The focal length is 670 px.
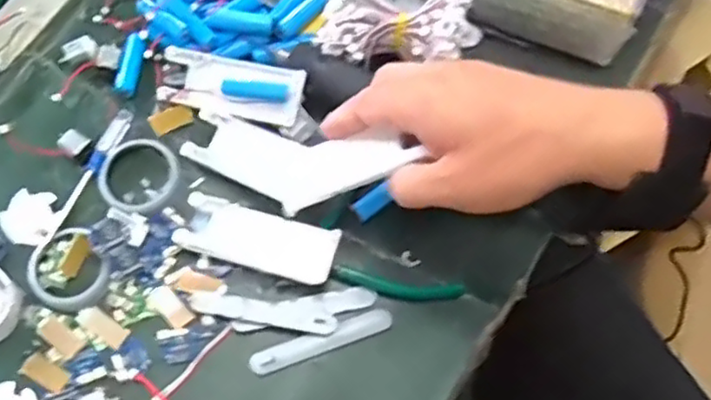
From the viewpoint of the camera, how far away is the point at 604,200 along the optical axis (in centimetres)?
38.0

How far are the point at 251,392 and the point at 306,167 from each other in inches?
6.38

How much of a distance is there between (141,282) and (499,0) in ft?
1.070

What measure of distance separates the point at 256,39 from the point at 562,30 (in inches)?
8.68

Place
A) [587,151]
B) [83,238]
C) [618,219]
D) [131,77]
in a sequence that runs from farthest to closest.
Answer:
1. [131,77]
2. [83,238]
3. [618,219]
4. [587,151]

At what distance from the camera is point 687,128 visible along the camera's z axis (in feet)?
1.122

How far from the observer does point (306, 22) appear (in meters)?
0.519

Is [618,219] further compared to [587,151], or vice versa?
[618,219]

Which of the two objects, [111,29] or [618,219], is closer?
[618,219]

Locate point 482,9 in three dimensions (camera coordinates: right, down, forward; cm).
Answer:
(8.9, -13.8, 53.2)

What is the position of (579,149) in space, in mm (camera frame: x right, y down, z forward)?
(106, -23, 351)

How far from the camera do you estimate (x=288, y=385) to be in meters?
0.464

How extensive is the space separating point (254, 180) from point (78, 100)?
15.7cm

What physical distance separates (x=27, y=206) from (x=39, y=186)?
25 millimetres

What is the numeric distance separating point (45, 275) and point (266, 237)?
0.154 m

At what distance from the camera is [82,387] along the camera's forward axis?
1.318 feet

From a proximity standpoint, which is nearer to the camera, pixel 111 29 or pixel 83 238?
pixel 83 238

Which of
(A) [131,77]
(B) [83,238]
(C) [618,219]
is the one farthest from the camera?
(A) [131,77]

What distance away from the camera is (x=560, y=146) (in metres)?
0.351

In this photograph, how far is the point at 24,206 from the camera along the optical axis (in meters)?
0.442

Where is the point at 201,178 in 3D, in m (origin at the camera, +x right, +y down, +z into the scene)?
(-0.110, -0.015, 0.468)

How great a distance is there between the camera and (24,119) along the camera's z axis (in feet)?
1.563

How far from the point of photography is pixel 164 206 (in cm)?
45.7
